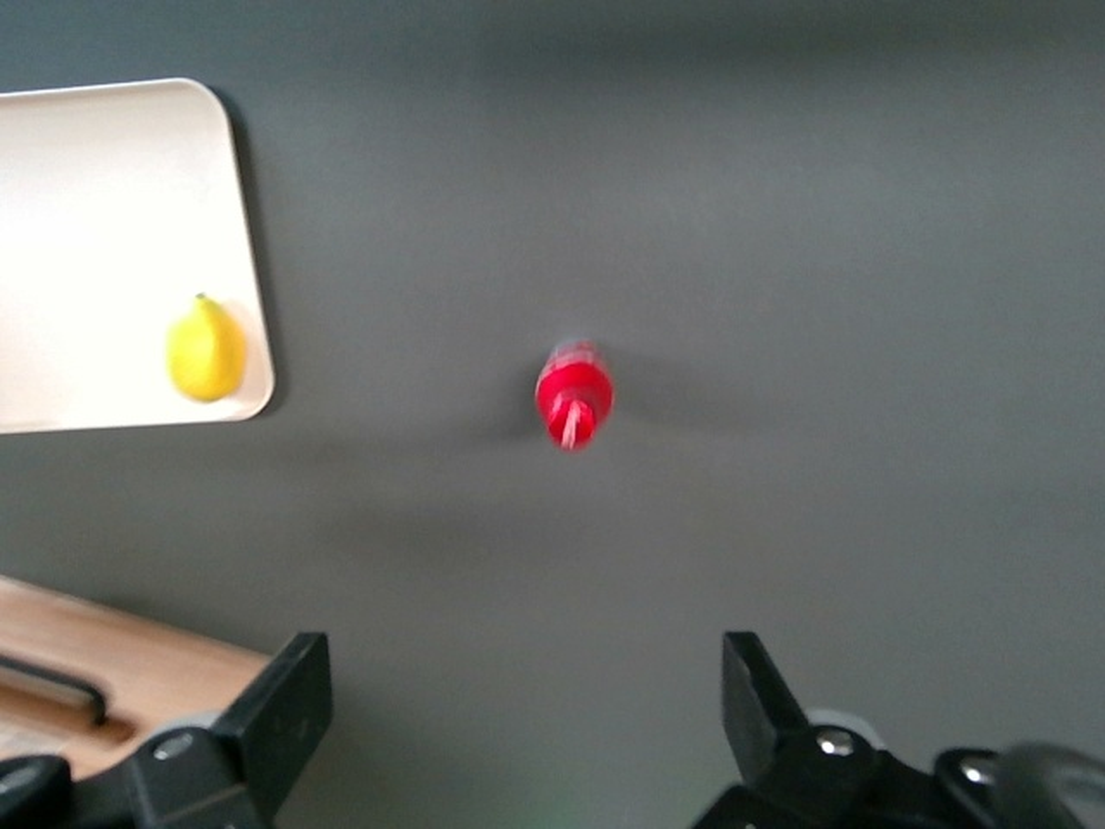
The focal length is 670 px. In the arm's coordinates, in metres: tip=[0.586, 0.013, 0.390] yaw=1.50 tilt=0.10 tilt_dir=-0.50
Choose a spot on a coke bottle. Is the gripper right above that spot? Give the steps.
Coke bottle: at (572, 396)
Spot straight below the gripper: (563, 410)
Error right in the picture ≈ 0.006 m
Error up in the picture ≈ 0.006 m
Picture right, in the arm's axes = (cos(yaw), sin(yaw)) = (cos(1.50), sin(1.50)) = (0.071, 0.997)
Picture up, in the arm's axes = (-sin(yaw), cos(yaw)) = (-0.997, 0.071)
Move = error right × picture right + error up × picture up = 0.006 × (0.071, 0.997) + 0.006 × (-0.997, 0.071) = (-0.006, 0.006) m
New position = tip + move = (0.586, 0.013) + (-0.006, 0.006) = (0.580, 0.019) m
Length of the move = √((-0.006)² + 0.006²) = 0.008 m
Lined up (within 0.02 m)? 0.008 < 0.02, so yes
